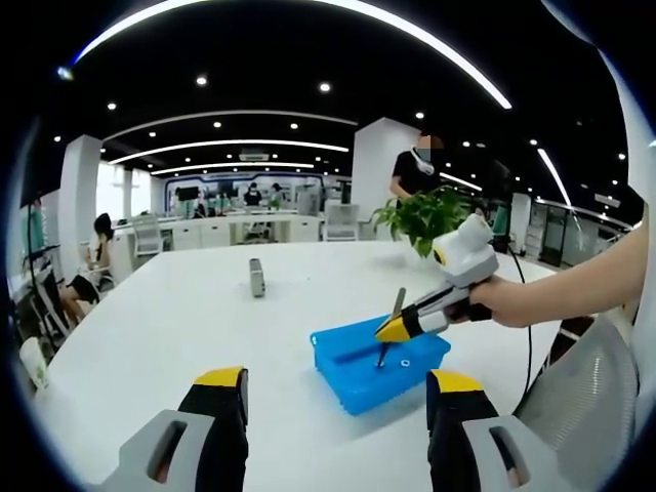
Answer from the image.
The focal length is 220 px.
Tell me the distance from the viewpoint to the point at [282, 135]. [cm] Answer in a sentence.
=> The point at [282, 135] lies at roughly 428.8 cm from the camera.
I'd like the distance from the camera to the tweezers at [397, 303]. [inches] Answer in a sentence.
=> The tweezers at [397, 303] sits 10.8 in from the camera.
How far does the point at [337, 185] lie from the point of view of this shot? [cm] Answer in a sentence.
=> Relative to the camera, the point at [337, 185] sits at a depth of 533.1 cm.
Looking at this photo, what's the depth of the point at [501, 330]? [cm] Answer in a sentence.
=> The point at [501, 330] has a depth from the camera of 37.6 cm.
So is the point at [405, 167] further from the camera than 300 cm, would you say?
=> no
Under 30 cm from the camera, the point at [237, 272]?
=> no
